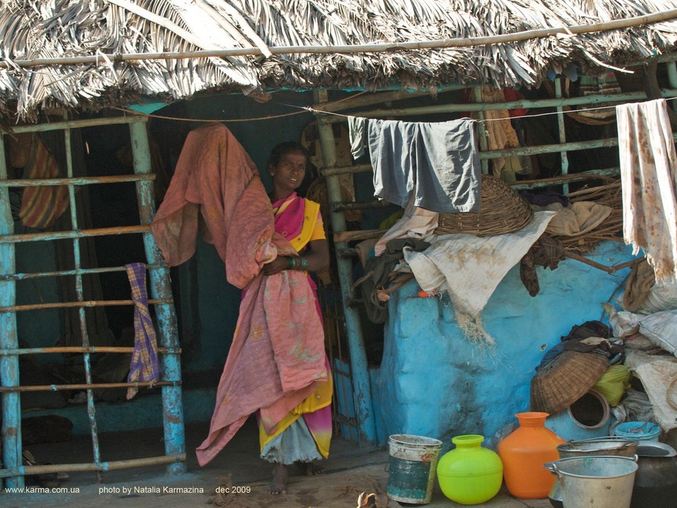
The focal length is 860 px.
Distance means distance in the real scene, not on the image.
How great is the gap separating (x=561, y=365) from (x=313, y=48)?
2305 millimetres

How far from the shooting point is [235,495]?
4621mm

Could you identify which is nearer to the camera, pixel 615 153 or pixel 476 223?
pixel 476 223

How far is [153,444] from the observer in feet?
19.1

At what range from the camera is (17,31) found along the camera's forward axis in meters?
4.56

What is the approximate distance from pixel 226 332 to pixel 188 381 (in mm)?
486

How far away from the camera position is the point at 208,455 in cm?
481

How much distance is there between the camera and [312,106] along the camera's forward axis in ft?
18.1

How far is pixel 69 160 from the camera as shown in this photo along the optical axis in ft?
16.1

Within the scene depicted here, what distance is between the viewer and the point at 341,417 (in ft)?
19.5

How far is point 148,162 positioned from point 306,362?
4.88 ft

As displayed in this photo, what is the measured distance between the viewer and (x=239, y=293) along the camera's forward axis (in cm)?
678

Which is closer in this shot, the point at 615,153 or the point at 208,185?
the point at 208,185

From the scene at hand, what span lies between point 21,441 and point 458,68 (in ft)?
10.5

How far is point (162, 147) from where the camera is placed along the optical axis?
644 centimetres

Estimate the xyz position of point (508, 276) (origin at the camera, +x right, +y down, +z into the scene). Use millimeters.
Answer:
(1051, 142, 5372)

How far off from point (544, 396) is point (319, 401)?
1317 mm

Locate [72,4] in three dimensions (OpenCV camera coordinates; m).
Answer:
(-1.51, -1.41, 4.87)

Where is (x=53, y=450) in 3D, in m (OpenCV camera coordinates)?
(-1.91, 1.31, 5.76)

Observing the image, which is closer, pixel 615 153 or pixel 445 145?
pixel 445 145

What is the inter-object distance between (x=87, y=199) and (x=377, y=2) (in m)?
2.76
